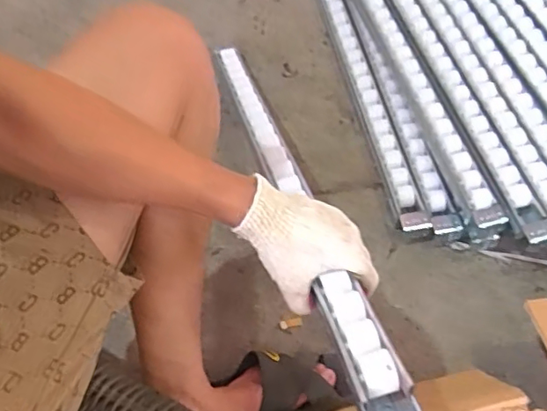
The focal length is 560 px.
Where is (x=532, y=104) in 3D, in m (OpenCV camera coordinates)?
(0.428, -0.166, 0.914)

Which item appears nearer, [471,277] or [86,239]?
[86,239]

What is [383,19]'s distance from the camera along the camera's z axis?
3.427 ft

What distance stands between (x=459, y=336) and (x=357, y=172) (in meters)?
0.324

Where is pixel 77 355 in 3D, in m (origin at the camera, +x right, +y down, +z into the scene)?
(-0.161, 0.126, 0.473)

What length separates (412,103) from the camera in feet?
3.109

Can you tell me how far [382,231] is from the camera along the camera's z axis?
33.97 inches

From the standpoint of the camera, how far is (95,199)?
501 mm

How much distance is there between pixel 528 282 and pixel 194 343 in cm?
51.6

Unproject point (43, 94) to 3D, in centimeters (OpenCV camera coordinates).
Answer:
(-16.2, -7.7, 42.9)

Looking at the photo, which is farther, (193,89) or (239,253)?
(239,253)

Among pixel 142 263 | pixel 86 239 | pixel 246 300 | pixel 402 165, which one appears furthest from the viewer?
pixel 402 165

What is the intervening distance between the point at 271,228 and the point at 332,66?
2.126ft

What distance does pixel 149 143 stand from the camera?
47.4 centimetres

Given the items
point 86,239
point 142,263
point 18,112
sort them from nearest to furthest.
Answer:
point 18,112
point 86,239
point 142,263

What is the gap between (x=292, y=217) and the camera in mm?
504

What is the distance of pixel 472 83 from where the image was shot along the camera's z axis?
965 millimetres

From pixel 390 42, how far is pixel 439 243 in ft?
1.291

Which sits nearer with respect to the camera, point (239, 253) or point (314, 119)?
point (239, 253)

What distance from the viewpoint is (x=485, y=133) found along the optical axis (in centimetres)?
86.8

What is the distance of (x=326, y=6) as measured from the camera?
45.85 inches

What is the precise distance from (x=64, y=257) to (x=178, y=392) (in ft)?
0.679

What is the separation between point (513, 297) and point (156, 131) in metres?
0.582
